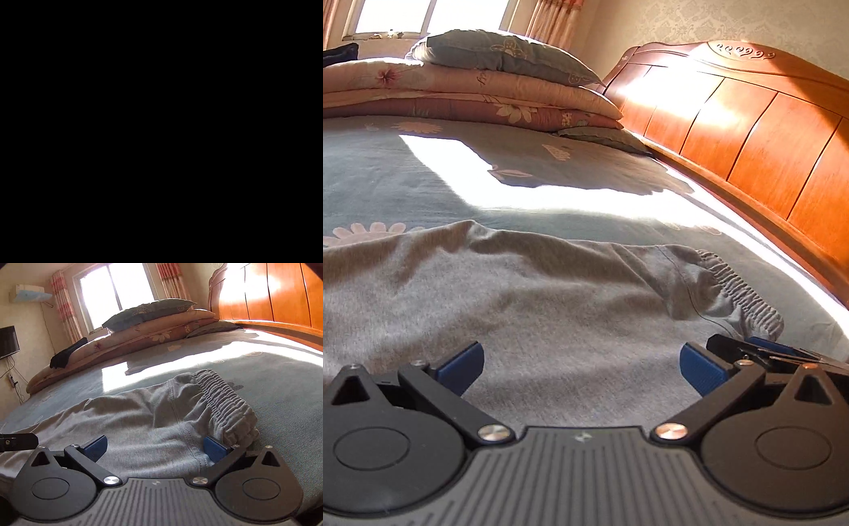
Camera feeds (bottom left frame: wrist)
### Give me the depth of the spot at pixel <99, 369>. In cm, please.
83.7 cm

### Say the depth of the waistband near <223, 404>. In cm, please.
15.6 cm

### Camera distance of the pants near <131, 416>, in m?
0.243 m

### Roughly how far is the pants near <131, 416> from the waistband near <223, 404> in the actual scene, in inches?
5.8 in

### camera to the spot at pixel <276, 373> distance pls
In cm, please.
22.7 cm

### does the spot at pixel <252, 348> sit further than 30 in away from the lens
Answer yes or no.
no

